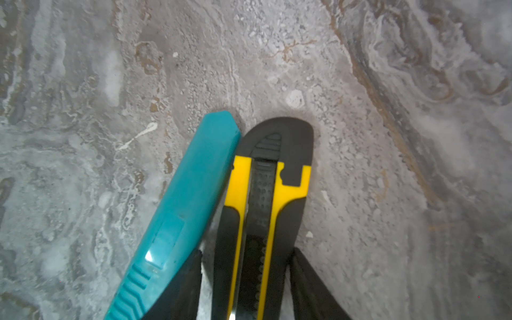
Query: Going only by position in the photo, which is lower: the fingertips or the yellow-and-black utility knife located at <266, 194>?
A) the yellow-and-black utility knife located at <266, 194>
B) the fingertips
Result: B
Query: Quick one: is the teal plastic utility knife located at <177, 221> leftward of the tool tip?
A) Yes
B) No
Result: A
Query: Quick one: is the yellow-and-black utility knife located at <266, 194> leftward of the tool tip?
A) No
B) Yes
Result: A
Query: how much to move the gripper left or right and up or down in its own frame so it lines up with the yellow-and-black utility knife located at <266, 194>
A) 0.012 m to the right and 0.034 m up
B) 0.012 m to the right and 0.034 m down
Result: A
